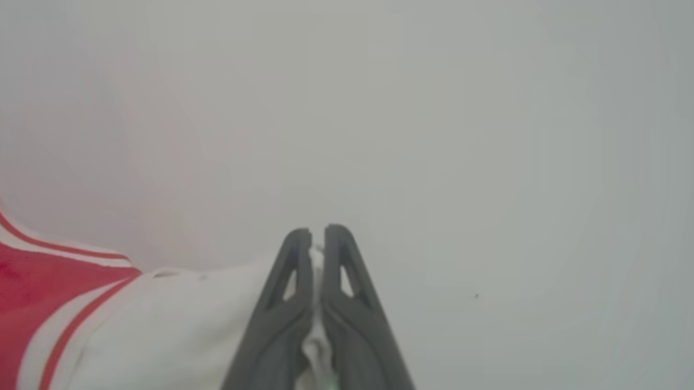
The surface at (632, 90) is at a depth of 32.6 cm.
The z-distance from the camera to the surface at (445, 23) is 32.8 cm.
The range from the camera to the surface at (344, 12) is 32.9 cm.
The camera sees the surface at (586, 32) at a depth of 32.0 cm.
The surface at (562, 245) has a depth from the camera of 36.9 cm.
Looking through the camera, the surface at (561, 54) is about 32.5 cm away.
